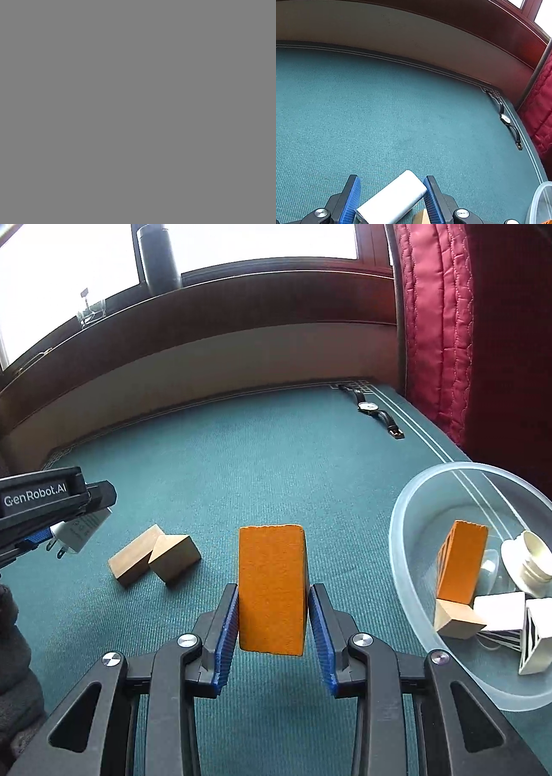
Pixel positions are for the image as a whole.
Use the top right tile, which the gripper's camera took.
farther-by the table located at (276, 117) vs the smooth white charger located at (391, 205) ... 0.101 meters
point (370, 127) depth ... 0.242 meters
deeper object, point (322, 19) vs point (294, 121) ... point (322, 19)
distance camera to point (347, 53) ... 0.371 meters
